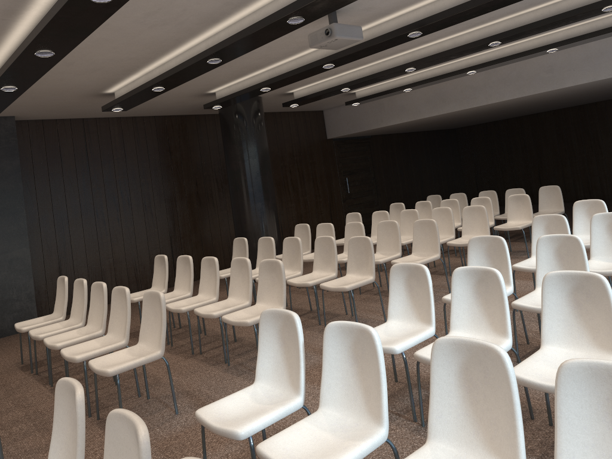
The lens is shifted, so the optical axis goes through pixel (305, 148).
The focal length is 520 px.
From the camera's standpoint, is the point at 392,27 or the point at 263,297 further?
the point at 392,27

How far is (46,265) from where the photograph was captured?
8216 mm

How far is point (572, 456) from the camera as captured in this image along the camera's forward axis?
1.76 m

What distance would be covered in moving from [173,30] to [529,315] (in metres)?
4.35

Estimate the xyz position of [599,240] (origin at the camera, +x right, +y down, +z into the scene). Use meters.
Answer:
(2.81, 0.88, 5.02)

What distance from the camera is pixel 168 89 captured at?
20.8ft

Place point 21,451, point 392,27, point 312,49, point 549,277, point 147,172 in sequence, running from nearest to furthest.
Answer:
1. point 549,277
2. point 21,451
3. point 392,27
4. point 312,49
5. point 147,172

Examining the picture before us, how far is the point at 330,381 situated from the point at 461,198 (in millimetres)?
8184

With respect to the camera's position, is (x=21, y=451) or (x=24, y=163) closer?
(x=21, y=451)

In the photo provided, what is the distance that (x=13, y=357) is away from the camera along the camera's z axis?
623 cm

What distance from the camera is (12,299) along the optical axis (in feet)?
24.6

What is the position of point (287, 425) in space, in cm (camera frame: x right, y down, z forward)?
(-12, 186, 353)

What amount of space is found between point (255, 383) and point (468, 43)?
4.94 meters

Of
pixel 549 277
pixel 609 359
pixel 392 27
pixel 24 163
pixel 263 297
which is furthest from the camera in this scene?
pixel 24 163

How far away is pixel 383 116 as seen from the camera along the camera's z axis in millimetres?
11162

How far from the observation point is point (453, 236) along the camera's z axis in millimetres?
7609

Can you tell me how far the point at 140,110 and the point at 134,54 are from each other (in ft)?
12.0

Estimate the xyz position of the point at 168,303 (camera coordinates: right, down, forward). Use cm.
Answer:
(-150, 170, 573)

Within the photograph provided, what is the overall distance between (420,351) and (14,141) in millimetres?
6940

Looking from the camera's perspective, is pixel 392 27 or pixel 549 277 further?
pixel 392 27

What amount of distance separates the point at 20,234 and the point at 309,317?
4.56 m

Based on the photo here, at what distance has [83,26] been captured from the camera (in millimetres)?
3741

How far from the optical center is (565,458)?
5.79ft
